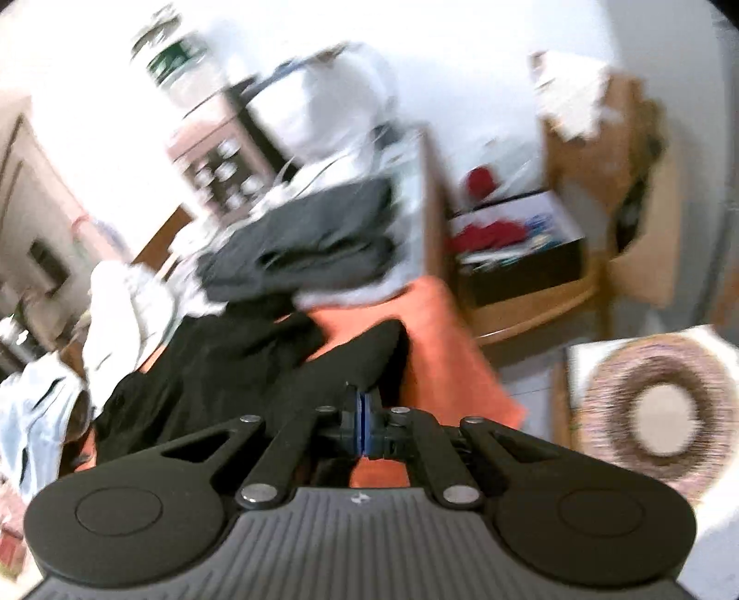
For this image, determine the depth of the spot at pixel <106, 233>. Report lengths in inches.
97.1 inches
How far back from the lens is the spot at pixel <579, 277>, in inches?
28.4 inches
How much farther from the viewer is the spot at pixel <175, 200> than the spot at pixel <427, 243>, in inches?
28.0 inches
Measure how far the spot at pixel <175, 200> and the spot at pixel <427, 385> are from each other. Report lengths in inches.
51.2 inches
